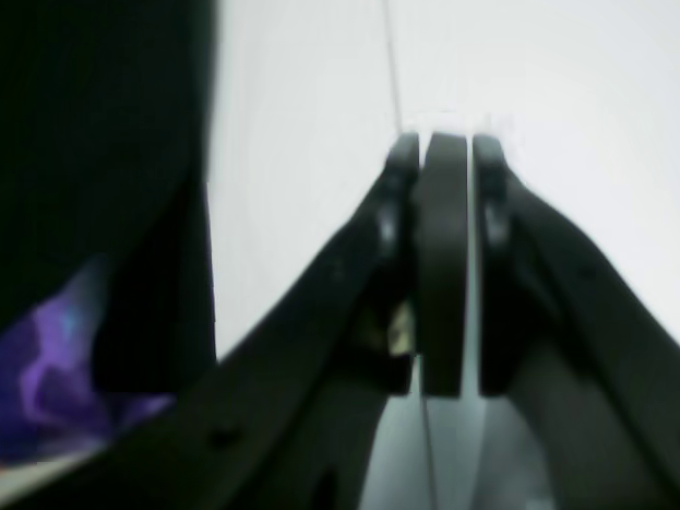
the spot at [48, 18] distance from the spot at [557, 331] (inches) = 10.2
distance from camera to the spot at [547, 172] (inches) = 7.2
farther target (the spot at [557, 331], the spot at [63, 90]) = spot at [63, 90]
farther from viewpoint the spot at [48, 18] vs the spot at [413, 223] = spot at [48, 18]
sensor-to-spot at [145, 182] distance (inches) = 9.1
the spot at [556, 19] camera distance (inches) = 7.4
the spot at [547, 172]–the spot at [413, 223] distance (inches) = 4.2
